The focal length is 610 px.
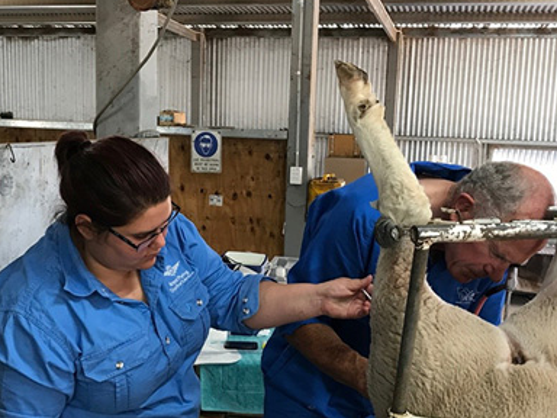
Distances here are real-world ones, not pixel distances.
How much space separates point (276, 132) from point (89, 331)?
183 inches

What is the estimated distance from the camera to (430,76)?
11244mm

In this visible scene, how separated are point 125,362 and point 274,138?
15.3 feet

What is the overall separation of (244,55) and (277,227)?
21.5ft

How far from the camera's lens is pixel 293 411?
200 cm

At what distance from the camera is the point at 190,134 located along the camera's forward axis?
6.52 metres

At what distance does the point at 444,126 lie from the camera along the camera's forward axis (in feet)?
37.0

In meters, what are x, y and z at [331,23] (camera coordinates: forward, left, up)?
(10.49, -0.91, 3.17)

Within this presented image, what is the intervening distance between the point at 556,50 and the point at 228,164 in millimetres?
7233

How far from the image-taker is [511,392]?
3.39 ft

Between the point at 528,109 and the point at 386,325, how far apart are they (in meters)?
10.8

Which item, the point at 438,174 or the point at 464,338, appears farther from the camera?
the point at 438,174

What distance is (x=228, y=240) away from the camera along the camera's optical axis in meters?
6.63

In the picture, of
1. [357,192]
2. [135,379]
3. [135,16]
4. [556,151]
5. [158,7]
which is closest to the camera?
[135,379]

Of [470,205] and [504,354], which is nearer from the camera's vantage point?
[504,354]

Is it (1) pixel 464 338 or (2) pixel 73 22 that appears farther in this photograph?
(2) pixel 73 22

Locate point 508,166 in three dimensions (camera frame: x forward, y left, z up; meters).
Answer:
(1.65, -0.62, 0.12)

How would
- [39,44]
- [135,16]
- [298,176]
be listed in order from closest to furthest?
[135,16], [298,176], [39,44]

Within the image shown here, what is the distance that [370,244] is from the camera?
1846 mm

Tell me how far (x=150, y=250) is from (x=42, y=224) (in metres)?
0.72

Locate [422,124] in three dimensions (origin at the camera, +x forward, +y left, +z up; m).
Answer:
(11.37, -2.69, 1.58)

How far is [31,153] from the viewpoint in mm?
1973

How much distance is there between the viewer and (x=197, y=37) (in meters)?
11.9
